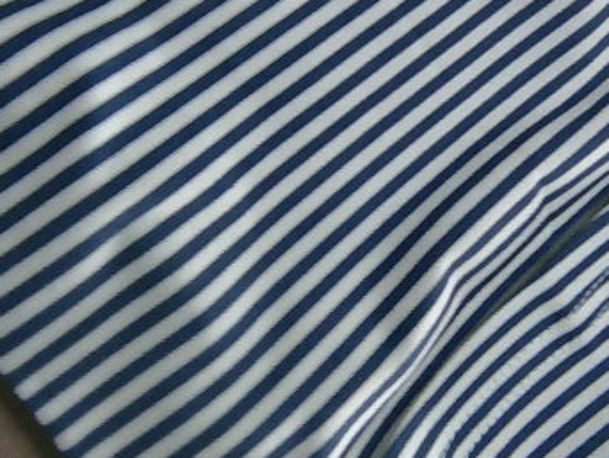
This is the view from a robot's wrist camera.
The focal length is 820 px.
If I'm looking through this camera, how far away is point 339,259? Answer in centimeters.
It's about 18.1cm away.
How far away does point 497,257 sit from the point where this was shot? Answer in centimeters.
Somewhere near 19.3cm.
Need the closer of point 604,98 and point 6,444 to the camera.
I'd say point 6,444.
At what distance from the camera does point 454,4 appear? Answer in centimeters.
It's 19.3cm away.
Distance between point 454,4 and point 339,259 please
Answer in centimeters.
Close to 6.7cm.
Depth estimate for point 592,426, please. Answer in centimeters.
Its depth is about 19.8cm.
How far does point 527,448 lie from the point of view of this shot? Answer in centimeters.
The camera is 19.5cm from point 527,448.
